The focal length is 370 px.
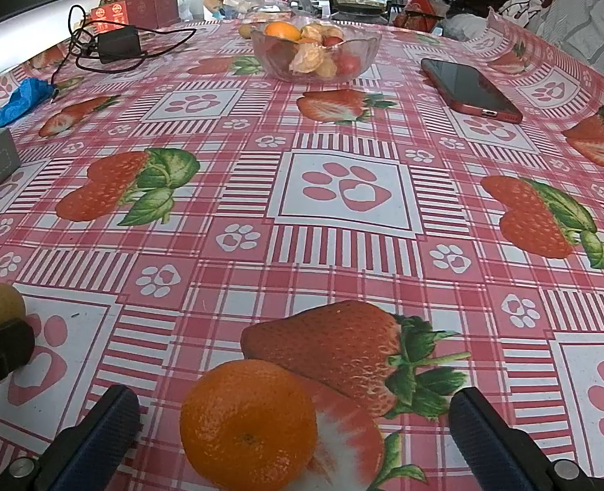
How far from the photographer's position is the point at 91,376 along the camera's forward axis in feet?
0.37

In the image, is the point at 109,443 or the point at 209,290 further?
the point at 209,290

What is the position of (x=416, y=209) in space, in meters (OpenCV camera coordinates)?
(0.059, -0.020, 0.187)

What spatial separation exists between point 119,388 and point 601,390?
0.18 metres

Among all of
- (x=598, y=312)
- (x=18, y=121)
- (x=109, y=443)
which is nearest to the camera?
(x=109, y=443)

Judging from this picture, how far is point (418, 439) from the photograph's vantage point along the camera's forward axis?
0.331ft

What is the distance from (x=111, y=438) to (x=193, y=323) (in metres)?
0.06

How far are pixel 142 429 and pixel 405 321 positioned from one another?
0.10 meters

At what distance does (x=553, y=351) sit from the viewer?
0.403ft

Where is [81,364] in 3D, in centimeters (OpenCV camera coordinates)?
(-8.2, 4.2, 11.6)

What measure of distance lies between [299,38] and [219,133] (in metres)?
0.17

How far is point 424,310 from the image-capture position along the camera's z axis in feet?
0.46

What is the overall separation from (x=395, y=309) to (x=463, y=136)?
185mm

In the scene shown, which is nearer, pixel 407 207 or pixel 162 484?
pixel 162 484

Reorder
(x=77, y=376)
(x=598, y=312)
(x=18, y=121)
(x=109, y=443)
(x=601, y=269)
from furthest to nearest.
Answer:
1. (x=18, y=121)
2. (x=601, y=269)
3. (x=598, y=312)
4. (x=77, y=376)
5. (x=109, y=443)

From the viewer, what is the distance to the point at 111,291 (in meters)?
0.14

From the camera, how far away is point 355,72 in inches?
12.40

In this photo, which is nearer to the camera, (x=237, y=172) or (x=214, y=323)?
(x=214, y=323)

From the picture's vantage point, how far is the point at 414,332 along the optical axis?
0.13 m

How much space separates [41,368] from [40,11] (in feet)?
9.17

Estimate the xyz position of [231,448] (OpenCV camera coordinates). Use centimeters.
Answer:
(-1.7, 4.8, 7.7)

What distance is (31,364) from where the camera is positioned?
0.371 ft

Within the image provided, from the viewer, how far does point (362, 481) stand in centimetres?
9.1
